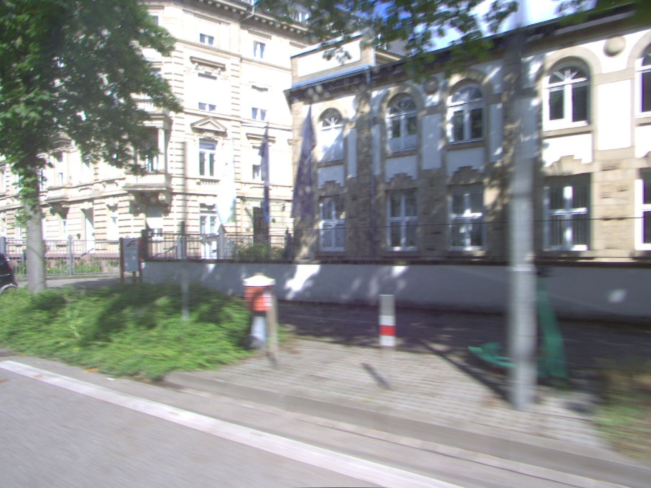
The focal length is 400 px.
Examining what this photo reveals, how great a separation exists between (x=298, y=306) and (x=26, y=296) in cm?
592

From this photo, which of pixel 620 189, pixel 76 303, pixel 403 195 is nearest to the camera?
pixel 76 303

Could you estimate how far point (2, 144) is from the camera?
10.7 m

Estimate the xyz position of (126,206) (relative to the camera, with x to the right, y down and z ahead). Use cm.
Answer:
(-1183, -212, 2431)

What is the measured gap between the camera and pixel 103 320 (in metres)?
6.51

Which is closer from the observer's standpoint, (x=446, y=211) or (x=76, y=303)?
(x=76, y=303)

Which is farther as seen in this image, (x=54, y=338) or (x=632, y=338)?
(x=54, y=338)

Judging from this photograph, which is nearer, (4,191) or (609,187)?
(609,187)

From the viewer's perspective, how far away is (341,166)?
16574mm

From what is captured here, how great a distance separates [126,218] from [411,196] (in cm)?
1747

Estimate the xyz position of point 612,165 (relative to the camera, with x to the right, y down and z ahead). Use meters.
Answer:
(8.47, -2.23, 11.49)

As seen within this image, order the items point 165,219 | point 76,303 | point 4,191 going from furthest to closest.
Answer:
1. point 4,191
2. point 165,219
3. point 76,303

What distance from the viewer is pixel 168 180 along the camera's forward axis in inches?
923

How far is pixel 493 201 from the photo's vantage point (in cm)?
1328

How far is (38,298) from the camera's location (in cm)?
845

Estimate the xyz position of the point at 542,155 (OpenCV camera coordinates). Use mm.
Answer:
(6934, -2699, 12502)

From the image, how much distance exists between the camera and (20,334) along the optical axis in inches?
286

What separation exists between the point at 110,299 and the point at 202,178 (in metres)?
18.5

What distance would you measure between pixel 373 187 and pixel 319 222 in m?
2.91

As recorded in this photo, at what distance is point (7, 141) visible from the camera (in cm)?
1040

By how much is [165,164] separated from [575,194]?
20267 mm

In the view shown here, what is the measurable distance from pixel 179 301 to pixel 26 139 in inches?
243

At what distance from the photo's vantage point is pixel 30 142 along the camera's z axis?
9.17 meters
